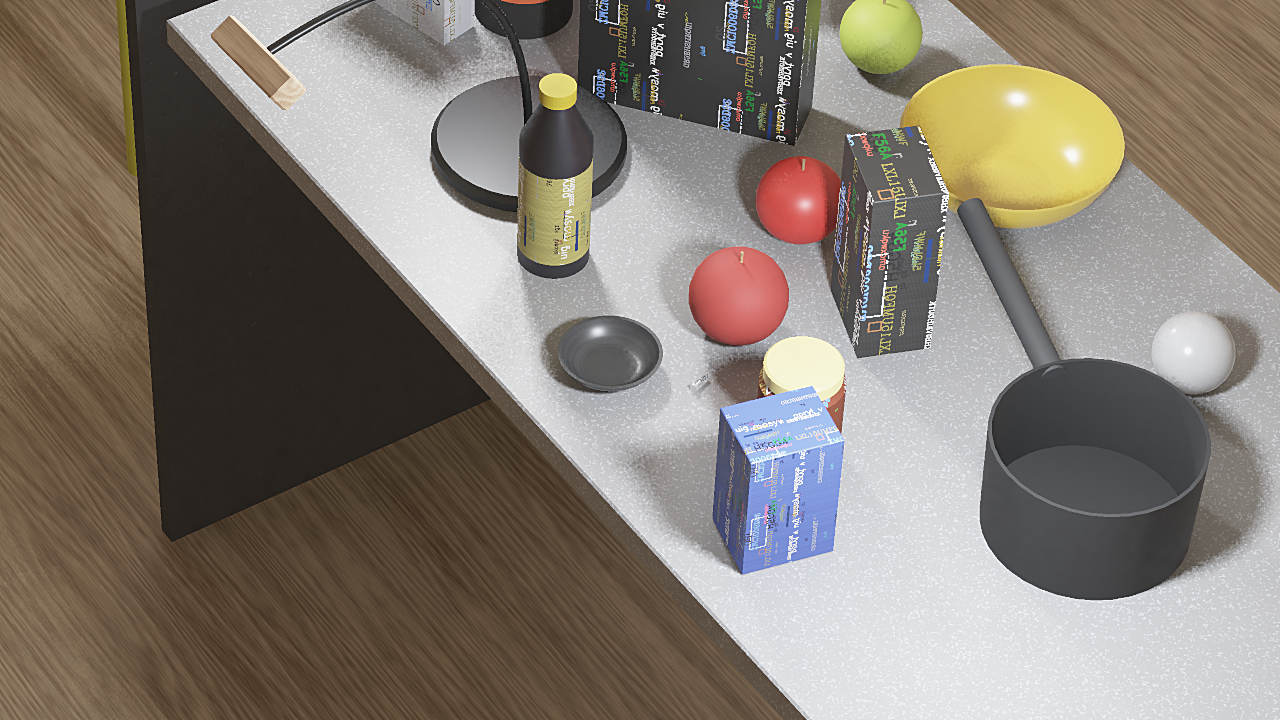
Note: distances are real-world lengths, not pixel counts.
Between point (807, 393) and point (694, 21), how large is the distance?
1.506 feet

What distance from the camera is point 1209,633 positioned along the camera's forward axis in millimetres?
2995

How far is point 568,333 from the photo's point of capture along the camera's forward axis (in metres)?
3.176

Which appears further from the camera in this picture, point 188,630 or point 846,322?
point 188,630

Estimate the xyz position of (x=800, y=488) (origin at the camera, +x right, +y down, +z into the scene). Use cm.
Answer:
(12.1, 9.7, 297.5)

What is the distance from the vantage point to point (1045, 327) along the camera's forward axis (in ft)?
10.594

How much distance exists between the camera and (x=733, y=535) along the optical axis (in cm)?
301.8

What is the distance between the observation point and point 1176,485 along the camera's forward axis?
10.138 feet

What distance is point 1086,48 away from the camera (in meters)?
4.586

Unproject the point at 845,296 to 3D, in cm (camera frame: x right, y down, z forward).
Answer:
(16.6, -5.1, 320.4)

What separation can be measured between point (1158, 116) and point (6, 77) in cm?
130.8

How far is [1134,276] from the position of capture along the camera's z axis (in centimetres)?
327.7

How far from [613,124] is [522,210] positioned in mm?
182

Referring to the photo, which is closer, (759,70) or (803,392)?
(803,392)

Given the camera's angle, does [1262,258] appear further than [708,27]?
Yes

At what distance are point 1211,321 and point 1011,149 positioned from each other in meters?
0.308

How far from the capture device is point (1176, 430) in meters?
3.065
